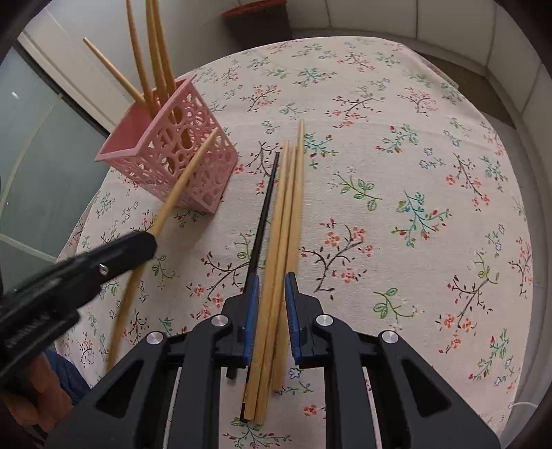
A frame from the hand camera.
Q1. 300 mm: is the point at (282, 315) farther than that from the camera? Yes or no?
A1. No.

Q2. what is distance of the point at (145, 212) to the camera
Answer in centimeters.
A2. Around 22.0 cm.

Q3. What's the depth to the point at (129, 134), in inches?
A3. Around 5.6 in.

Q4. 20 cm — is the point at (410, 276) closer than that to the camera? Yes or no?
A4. Yes.

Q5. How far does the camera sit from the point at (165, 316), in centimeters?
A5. Around 16.8 cm.

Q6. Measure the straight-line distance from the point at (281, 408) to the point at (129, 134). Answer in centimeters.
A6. Around 25.6 cm.

